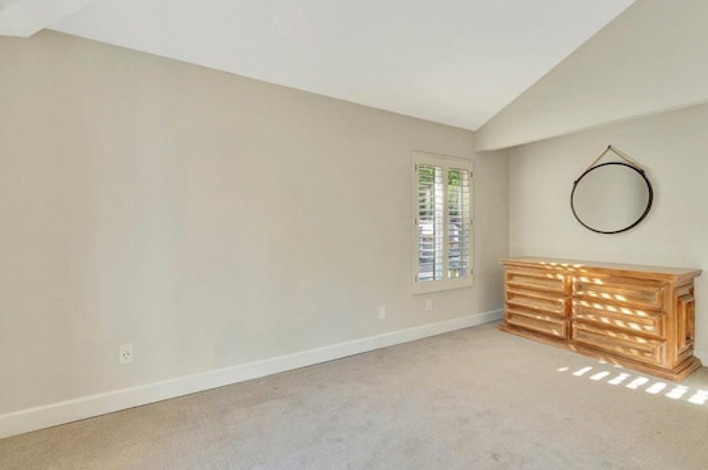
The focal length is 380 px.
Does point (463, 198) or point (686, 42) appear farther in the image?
point (463, 198)

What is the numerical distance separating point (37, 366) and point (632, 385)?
3995 millimetres

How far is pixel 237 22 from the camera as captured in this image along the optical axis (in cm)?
242

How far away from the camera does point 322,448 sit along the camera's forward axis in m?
2.07

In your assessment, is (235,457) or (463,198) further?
(463,198)

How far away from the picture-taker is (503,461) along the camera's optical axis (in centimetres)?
190

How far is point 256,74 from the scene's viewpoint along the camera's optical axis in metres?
2.93

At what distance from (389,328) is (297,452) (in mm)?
1854

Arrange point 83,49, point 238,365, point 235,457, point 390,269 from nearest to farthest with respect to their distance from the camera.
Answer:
1. point 235,457
2. point 83,49
3. point 238,365
4. point 390,269

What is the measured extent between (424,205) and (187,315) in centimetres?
244

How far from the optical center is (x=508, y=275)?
162 inches

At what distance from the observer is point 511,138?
153 inches

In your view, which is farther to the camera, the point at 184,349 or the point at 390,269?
the point at 390,269

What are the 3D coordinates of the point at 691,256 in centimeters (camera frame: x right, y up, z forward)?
(295, -19, 314)

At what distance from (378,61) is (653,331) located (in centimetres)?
308

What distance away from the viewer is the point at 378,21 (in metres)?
2.57

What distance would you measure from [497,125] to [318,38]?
7.64 feet

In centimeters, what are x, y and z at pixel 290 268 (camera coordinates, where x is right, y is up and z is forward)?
(-52, -28, 319)

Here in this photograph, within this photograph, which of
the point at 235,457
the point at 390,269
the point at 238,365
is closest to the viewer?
the point at 235,457

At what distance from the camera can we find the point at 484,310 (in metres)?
4.54

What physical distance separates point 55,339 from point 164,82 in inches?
70.6

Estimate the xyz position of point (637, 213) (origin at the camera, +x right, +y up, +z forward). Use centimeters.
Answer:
(272, 21, 346)

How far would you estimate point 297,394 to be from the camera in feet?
8.97
